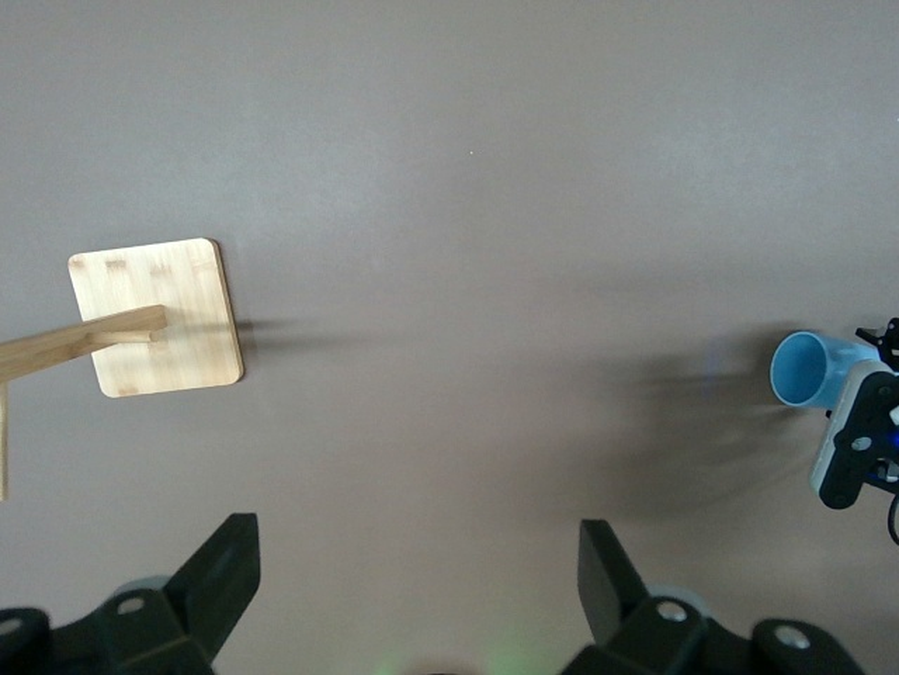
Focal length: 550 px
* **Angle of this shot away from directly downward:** 12°
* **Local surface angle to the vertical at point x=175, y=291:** 90°
